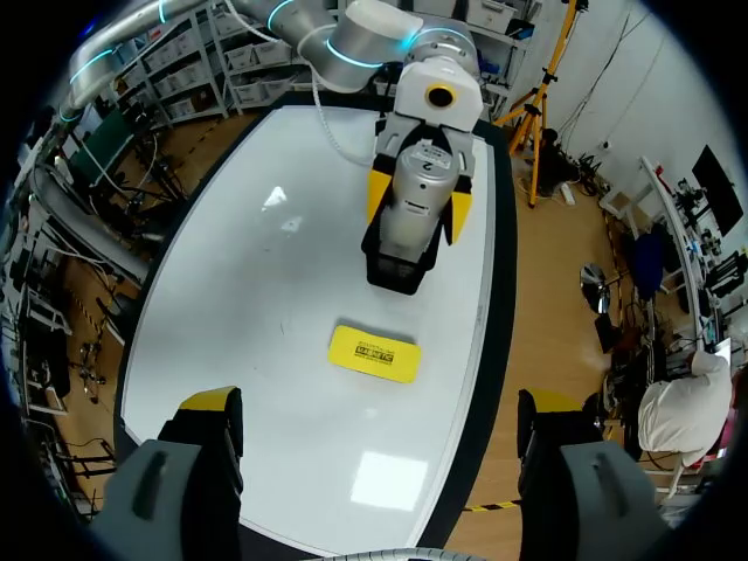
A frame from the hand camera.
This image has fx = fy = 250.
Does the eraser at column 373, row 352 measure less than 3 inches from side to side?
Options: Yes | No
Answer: Yes
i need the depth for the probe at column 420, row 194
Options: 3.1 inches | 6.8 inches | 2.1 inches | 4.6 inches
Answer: 6.8 inches
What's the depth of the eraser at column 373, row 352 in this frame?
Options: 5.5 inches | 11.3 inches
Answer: 11.3 inches
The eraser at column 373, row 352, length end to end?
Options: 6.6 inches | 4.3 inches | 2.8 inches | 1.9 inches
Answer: 4.3 inches
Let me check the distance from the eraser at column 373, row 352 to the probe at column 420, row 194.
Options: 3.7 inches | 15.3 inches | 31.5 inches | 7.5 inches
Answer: 7.5 inches
